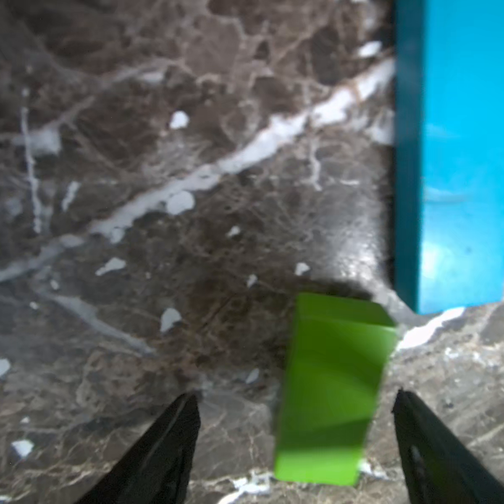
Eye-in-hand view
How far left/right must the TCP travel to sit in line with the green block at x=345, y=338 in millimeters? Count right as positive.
15
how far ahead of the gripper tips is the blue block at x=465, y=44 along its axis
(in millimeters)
16
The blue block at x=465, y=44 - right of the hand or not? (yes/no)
yes
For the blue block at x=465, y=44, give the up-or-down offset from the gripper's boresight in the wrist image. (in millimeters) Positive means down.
-97
